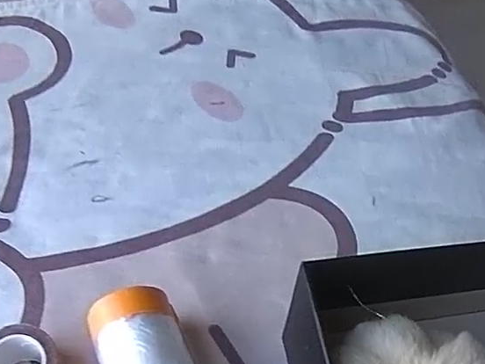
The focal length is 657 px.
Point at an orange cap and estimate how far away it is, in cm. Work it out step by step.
Position in the image: (131, 305)
Endpoints: (87, 318), (167, 299)
Size in the image = sqrt((167 - 87)^2 + (318 - 299)^2) = 82 px
Real size: about 4.1 cm
Distance = focal length * real size / size in the image = 657 * 4.1 / 82 = 32.8 cm
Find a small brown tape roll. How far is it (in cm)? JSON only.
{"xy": [19, 363], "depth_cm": 30.3}
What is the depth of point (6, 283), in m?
0.351
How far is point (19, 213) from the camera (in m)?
0.379
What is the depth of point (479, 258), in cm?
32.7
